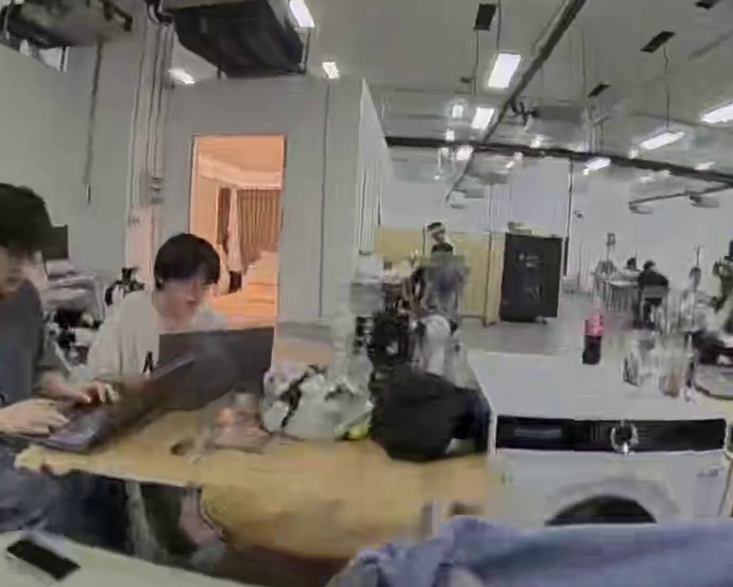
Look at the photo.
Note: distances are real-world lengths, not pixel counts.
Query: Say how far pixel [150, 176] is from pixel [613, 411].
Result: It comes to 18.7 ft.
Query: Find the depth of pixel [552, 299].
Result: Close to 24.2 ft.
Query: Need depth of pixel [148, 383] from the camera.
Result: It's 3.5 ft away.
Query: Which lies at the greater depth: pixel [150, 176] or pixel [613, 411]?
Result: It's pixel [150, 176].
Query: I need to know which is nearer the camera, pixel [132, 431] or pixel [127, 136].
Result: Looks like pixel [132, 431].
Query: What is the distance between pixel [127, 136] and pixel [552, 299], measured point to point?
Result: Roughly 19.4 ft in a straight line.
